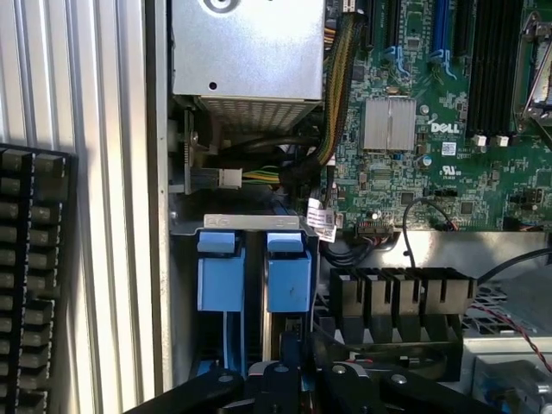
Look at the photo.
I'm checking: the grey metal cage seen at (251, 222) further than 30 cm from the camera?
nope

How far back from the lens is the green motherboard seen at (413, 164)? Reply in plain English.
I'd say 29.6 cm.

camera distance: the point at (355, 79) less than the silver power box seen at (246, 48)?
nope

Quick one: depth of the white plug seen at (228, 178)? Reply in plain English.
Looks like 20.4 cm.

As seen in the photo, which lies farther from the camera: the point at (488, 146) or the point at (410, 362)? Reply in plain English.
I think the point at (488, 146).

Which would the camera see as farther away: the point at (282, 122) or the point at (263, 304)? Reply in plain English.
The point at (282, 122) is deeper.

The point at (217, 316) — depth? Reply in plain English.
It's about 21.0 cm away.

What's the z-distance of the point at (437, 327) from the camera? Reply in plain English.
Around 23.5 cm.

